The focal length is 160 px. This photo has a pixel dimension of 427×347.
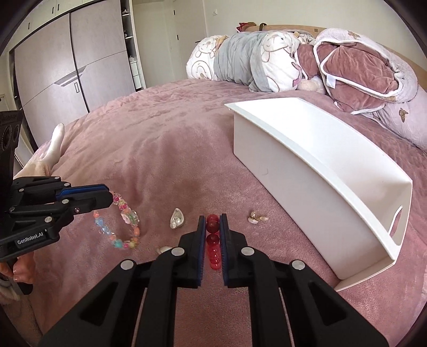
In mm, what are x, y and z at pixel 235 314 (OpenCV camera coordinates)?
(22, 135, 119)

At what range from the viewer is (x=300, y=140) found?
0.316 meters

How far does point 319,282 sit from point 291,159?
13.4 centimetres

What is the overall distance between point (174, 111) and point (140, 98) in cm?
50.7

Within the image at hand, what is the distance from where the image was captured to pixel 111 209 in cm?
20.4

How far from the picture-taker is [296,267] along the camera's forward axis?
0.205ft

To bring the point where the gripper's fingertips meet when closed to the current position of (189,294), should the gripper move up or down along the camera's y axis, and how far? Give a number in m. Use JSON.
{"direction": "down", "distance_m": 0.085}

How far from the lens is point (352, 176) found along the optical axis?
0.213 m

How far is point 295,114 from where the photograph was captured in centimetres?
30.1

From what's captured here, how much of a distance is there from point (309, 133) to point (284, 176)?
0.174m

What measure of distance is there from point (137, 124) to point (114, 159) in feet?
0.809

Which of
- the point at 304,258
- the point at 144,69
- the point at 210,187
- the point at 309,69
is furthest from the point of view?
the point at 144,69

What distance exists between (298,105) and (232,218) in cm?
26.3

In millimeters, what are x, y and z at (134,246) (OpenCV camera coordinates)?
(-101, 89, 179)

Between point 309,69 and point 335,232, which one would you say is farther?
point 309,69

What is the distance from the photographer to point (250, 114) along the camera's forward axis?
20.5 centimetres

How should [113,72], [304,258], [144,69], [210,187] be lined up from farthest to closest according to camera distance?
[144,69] > [113,72] > [210,187] > [304,258]

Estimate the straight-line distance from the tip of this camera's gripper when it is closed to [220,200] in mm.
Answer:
99

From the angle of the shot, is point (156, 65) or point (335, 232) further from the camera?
point (156, 65)

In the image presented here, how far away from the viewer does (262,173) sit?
0.234 m

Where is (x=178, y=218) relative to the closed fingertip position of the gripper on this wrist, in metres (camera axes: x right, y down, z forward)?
(-0.046, 0.017, 0.079)

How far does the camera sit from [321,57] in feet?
1.645

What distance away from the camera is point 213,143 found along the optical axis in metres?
0.299

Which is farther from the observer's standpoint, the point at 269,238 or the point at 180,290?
the point at 269,238

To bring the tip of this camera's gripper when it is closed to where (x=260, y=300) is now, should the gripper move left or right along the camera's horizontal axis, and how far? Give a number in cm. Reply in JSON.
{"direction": "right", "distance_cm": 1.7}

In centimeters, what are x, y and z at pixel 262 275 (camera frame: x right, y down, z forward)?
(2.2, 4.4, 6.1)

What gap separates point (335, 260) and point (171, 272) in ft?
0.580
